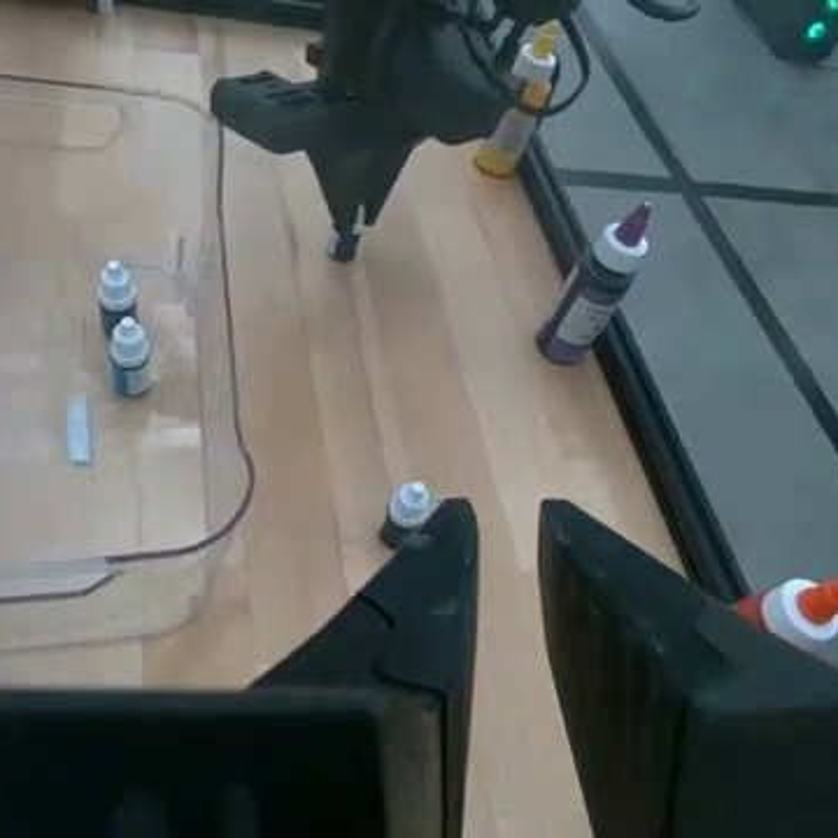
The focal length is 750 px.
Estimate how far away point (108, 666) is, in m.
0.322
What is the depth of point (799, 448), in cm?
174.6
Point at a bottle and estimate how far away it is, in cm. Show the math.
Location: (599, 280)
Edges: (552, 362), (644, 202)
Span in pixels = sqrt((644 - 552)^2 + (362 - 202)^2) = 185 px
True span: about 11.7 cm
Depth = focal length * true span / span in pixels = 750 * 11.7 / 185 = 47.4 cm
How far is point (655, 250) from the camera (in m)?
2.027
